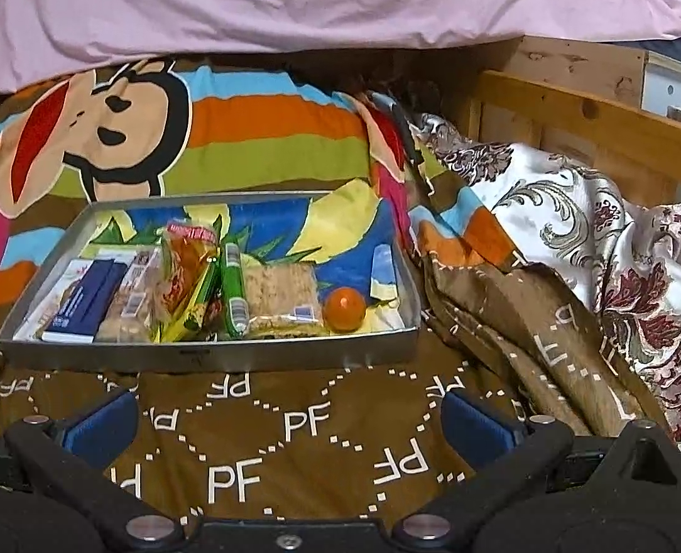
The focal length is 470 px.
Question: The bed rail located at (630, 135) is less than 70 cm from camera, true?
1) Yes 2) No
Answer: 1

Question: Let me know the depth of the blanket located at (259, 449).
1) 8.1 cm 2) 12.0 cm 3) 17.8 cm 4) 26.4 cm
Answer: 4

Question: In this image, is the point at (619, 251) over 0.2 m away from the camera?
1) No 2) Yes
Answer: 2

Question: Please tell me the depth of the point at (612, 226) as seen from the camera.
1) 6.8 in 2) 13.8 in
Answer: 2

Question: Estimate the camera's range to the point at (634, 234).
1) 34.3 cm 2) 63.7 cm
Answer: 1

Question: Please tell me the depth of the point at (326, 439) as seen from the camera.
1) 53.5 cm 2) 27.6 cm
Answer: 2

